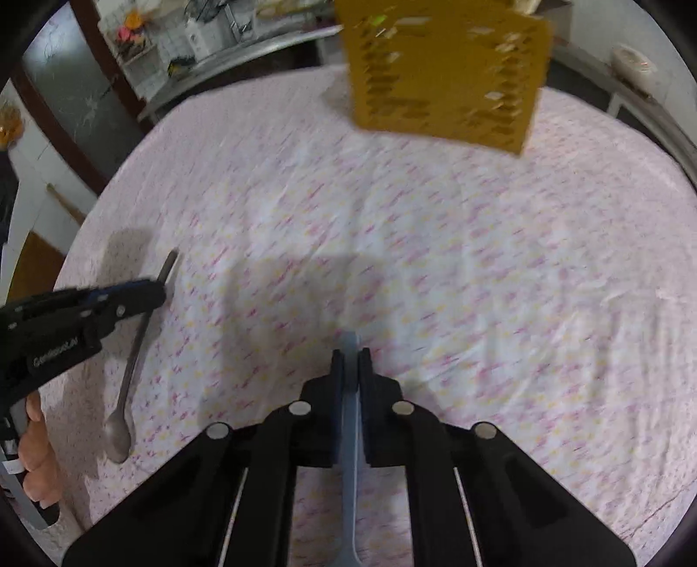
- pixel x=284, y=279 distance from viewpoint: 15.7 centimetres
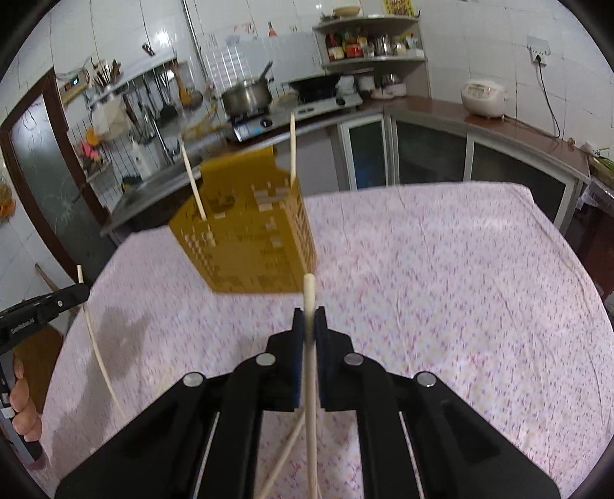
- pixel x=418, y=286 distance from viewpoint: 26.5 centimetres
